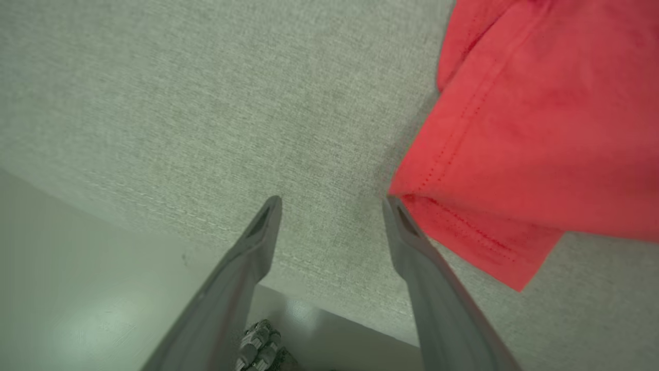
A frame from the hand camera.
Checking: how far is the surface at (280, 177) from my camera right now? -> around 12.9 cm
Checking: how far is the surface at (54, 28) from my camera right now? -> around 12.9 cm
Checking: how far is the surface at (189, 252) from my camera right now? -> around 13.3 cm
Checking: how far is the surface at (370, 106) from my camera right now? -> around 13.0 cm
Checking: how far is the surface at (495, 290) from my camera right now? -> around 13.7 cm
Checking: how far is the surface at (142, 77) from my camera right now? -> around 12.7 cm
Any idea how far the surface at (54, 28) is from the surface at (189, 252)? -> around 14.8 cm
